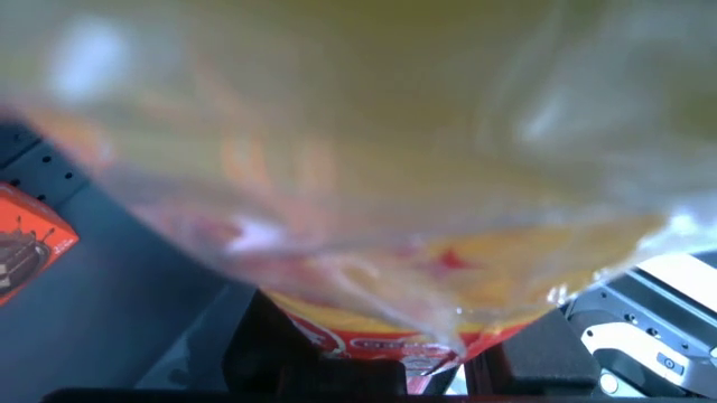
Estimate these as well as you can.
Say how much deeper the spot at <669, 310> sits than the spot at <208, 333>. [meters]

0.097m

I'm trying to figure out how much farther back the spot at <630, 310> is than the spot at <130, 297>. Any idea in meters?

0.093m

Estimate the distance from the camera to the spot at <46, 310>. [meters]

0.260m

Along the viewing direction, how far away is the spot at <53, 245> in meters?

0.269m

In three-dimensional space, how far apart are the spot at <206, 277> and the spot at <630, 310> in meters?

0.390m

